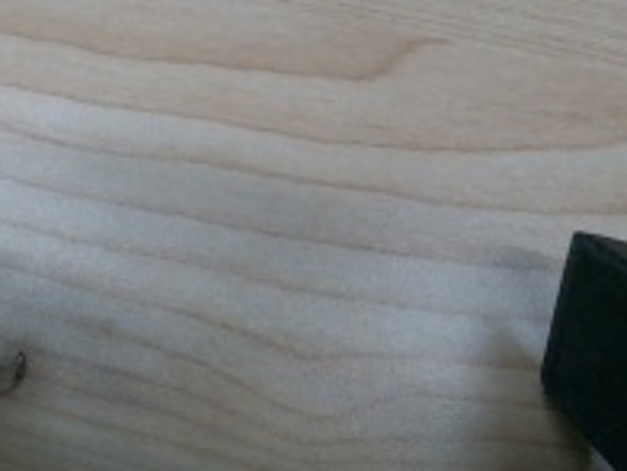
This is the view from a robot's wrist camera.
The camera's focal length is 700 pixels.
Relative to the camera, is pixel column 606, row 325 nearer than pixel column 529, row 293? (Y/N) Y
Relative to the camera, is pixel column 359, row 370 nearer than pixel column 606, row 120? (Y/N) Y
Relative to the camera, is pixel column 187, row 264 nearer than pixel column 507, row 17? (Y/N) Y
how far pixel column 529, row 293 from pixel column 507, row 17 0.057 m
Does pixel column 427, row 235 fall at a range of less than 0.2 m from the camera? (Y/N) Y
Measure how far pixel column 606, row 120 and pixel column 427, row 235 are from each other. 0.042 m
